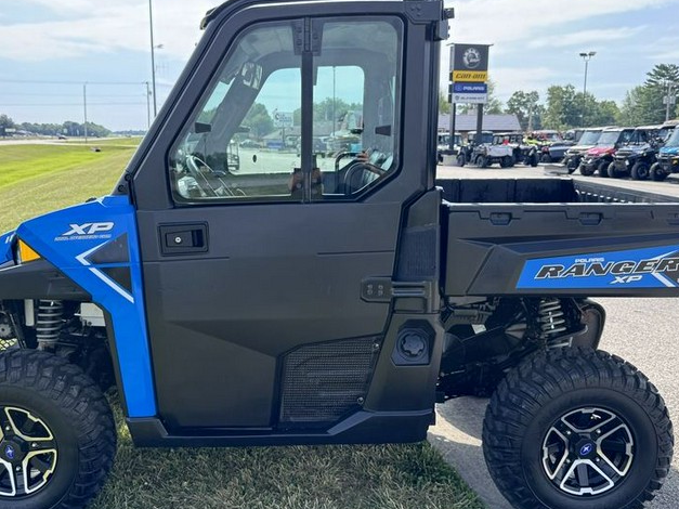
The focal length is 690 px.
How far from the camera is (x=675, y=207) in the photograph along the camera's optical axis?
310cm

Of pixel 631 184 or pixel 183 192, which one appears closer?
pixel 183 192

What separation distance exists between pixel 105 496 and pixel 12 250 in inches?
49.9

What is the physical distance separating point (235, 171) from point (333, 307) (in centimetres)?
72

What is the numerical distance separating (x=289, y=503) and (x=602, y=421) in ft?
4.98

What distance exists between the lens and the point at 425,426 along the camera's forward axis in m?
3.15

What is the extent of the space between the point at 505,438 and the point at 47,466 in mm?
2085

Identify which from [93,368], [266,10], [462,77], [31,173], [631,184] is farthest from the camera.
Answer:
[462,77]

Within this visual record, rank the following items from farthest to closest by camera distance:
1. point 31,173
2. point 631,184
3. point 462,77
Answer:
point 462,77, point 31,173, point 631,184

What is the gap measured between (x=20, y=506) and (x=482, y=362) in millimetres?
2360

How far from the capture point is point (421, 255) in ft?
9.71

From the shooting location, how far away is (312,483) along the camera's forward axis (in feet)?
11.5

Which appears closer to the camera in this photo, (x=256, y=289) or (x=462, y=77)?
(x=256, y=289)

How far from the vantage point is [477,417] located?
4522mm

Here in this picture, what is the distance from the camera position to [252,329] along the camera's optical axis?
9.86ft

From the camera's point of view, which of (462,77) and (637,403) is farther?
(462,77)

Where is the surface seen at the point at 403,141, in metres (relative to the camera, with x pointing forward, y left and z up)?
(2.91, -0.27, 0.48)

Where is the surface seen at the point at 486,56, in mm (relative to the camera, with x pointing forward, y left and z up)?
(39110, -8375, 11249)

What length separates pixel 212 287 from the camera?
2.94 meters

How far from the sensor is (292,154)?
9.61 feet

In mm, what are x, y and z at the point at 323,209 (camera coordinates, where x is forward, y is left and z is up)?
(2911, 69, 191)

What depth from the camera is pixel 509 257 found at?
3.05m

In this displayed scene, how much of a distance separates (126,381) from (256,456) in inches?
41.7
